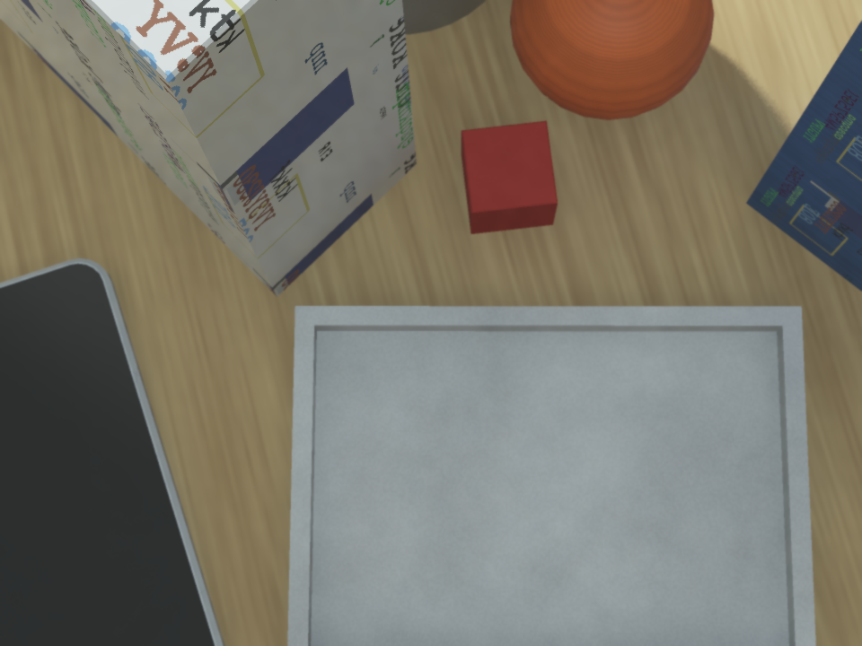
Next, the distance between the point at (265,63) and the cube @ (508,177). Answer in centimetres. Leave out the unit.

14.7

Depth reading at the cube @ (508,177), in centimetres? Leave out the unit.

47.6

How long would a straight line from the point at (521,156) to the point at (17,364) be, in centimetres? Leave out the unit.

16.3

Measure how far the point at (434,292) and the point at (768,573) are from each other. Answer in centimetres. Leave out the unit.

13.0

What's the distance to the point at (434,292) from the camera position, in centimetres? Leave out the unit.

49.5

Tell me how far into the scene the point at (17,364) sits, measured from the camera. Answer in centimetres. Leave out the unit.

48.4

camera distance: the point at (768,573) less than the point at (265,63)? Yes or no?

no

